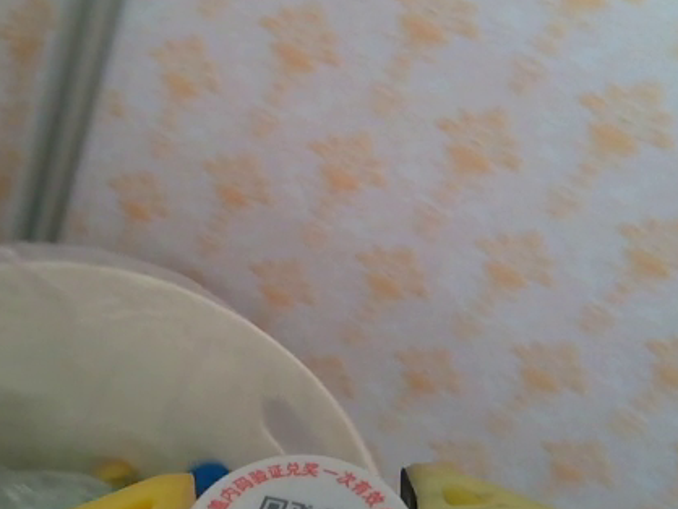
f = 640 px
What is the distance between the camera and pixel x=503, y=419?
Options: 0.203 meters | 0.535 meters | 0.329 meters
0.535 meters
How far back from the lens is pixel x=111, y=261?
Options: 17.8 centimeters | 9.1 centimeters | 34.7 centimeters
34.7 centimeters
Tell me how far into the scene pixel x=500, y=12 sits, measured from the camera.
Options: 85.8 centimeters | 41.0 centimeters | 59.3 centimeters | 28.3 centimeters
41.0 centimeters
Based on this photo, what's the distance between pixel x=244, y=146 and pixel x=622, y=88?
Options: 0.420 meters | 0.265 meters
0.265 meters
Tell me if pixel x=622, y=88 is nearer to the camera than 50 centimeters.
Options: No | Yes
Yes
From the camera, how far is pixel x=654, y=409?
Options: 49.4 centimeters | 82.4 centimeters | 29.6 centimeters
49.4 centimeters
